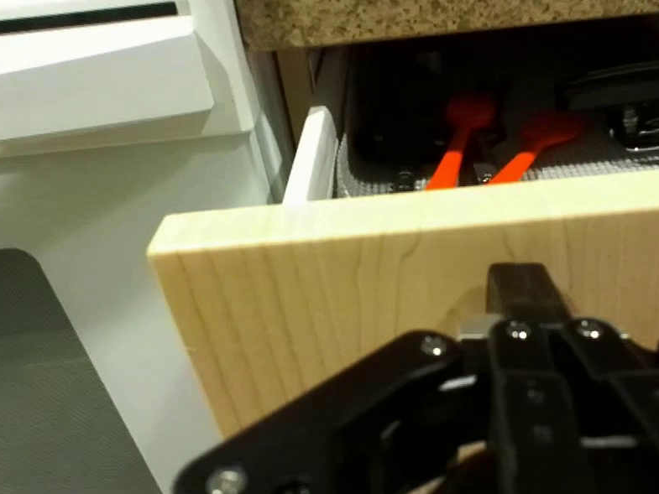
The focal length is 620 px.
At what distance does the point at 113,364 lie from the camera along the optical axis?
1.337 ft

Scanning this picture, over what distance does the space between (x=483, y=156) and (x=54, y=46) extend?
9.31 inches

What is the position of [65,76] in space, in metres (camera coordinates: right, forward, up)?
(-0.111, 0.278, 0.072)

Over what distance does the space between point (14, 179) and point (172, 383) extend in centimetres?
15.7

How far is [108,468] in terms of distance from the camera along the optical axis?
474mm

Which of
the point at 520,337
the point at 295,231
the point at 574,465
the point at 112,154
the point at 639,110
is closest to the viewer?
the point at 574,465

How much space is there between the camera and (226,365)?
0.195 metres

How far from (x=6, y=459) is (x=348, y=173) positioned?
32.7 centimetres

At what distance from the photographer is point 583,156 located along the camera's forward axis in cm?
37.3

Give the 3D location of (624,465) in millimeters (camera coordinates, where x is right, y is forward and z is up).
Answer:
(44, 87, -32)

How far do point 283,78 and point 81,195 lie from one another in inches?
5.01

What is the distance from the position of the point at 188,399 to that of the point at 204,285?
0.264 metres

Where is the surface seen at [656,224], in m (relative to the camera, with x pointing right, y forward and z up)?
(0.088, 0.157, 0.006)

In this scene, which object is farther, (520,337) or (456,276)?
(456,276)

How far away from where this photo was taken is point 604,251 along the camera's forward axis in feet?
0.535

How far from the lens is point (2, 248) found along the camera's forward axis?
0.360m

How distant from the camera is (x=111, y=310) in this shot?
1.252ft

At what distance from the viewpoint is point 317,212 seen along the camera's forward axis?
0.576ft

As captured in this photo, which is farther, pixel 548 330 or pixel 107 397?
pixel 107 397

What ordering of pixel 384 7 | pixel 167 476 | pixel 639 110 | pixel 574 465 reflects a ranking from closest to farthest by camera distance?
pixel 574 465 < pixel 384 7 < pixel 639 110 < pixel 167 476

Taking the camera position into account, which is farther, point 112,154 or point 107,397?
point 107,397

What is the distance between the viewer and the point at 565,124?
39.4 cm

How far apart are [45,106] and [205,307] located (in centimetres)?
15.3
